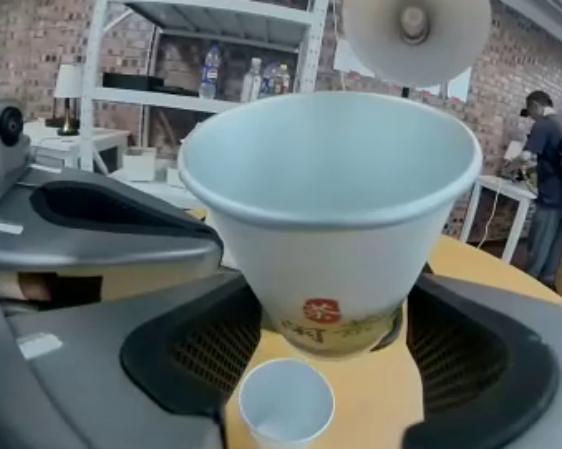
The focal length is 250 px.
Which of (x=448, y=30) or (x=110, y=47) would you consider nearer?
(x=448, y=30)

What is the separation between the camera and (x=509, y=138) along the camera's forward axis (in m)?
1.539

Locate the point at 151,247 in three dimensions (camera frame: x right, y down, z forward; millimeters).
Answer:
(-53, 11, 103)

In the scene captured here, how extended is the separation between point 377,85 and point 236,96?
3.076 ft

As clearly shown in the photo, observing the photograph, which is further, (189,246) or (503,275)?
(503,275)

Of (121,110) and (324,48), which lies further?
(121,110)

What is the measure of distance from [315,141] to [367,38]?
0.691 ft

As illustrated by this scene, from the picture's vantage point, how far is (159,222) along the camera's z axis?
4.99 inches

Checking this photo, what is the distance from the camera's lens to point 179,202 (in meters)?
1.088

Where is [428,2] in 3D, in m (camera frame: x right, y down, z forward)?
(0.132, -0.201, 0.143)

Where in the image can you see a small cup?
[285,406]

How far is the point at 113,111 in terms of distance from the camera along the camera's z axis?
56.77 inches

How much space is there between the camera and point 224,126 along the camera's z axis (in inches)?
2.81

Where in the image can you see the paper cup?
(322, 188)

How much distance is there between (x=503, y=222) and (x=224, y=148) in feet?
9.368

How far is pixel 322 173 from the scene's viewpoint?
91 millimetres

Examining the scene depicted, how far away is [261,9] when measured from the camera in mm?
723

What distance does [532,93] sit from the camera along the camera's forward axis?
1.022 meters

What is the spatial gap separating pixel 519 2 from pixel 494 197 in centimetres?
188.5
